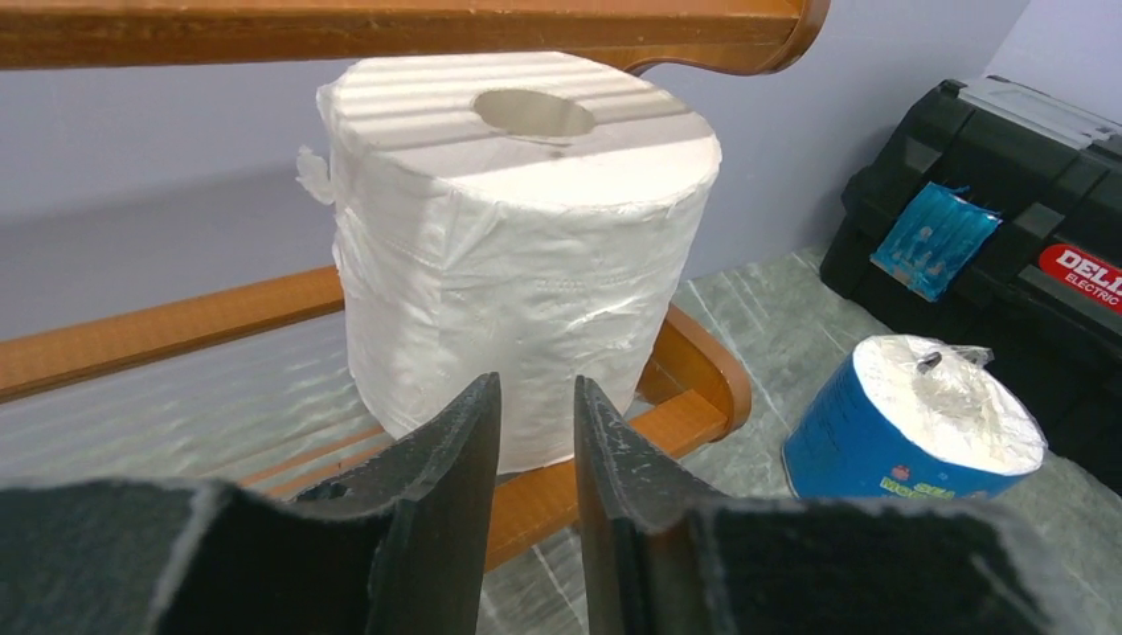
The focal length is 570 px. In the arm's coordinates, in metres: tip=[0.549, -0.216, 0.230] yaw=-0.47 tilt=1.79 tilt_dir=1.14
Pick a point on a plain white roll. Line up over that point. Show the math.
Plain white roll: pixel (524, 166)
Going straight down, the gripper lands at: (514, 496)
Offset right in the image ≈ -0.011 m
Offset up in the image ≈ 0.025 m
Image right, in the arm's axes = (cos(yaw), sin(yaw)) = (cos(-0.47), sin(-0.47)) = (0.892, -0.453)
Image up, in the arm's axes = (-sin(yaw), cos(yaw)) = (0.453, 0.892)
Move = offset right × image right + offset up × image up = -0.011 × (0.892, -0.453) + 0.025 × (0.453, 0.892) = (0.002, 0.027) m
Target = tip + move = (0.549, -0.216) + (0.002, 0.027) = (0.551, -0.189) m
Length of the move = √(0.002² + 0.027²) = 0.027 m
Lined up already (within 0.02 m)? 0.027 ≥ 0.02, so no
